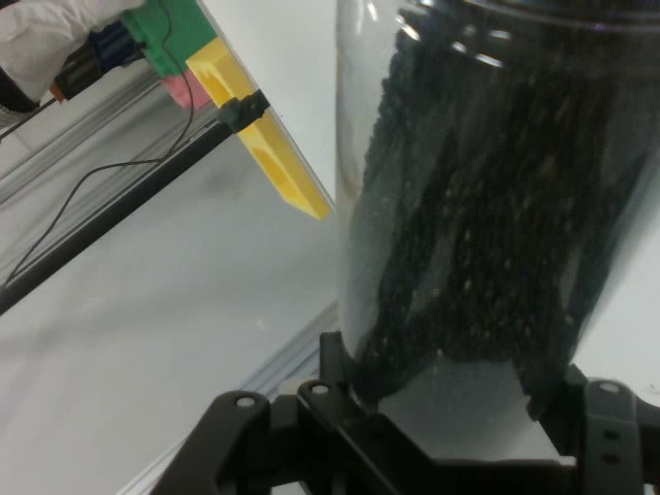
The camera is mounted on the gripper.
Prompt: What's the camera's distance to the point at (110, 86)?
Response: 9.6 feet

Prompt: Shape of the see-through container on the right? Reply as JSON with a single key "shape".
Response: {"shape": "cylindrical"}

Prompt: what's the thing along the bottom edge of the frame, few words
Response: the gripper's jaws

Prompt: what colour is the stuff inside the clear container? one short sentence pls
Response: It's black.

Prompt: For the point at (245, 327) and the spot near (270, 156), which is farther from the camera?
Response: the point at (245, 327)

Prompt: How far does the camera sit from the point at (282, 265)?
Response: 4.0 feet

